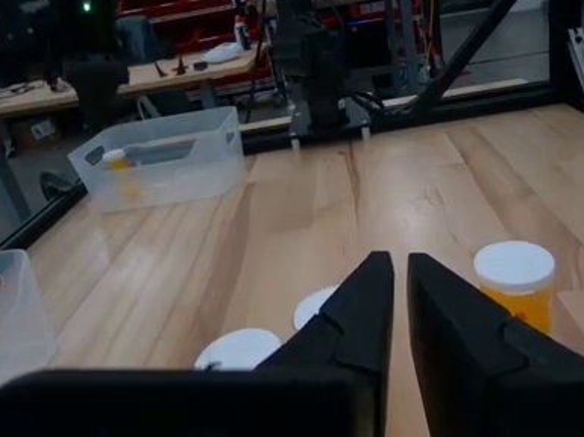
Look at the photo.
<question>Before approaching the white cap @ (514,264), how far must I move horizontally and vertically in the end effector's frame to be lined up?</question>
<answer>Right 7.9 centimeters, then down 8.1 centimeters.</answer>
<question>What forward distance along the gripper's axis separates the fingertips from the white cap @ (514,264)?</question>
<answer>16.0 centimeters.</answer>
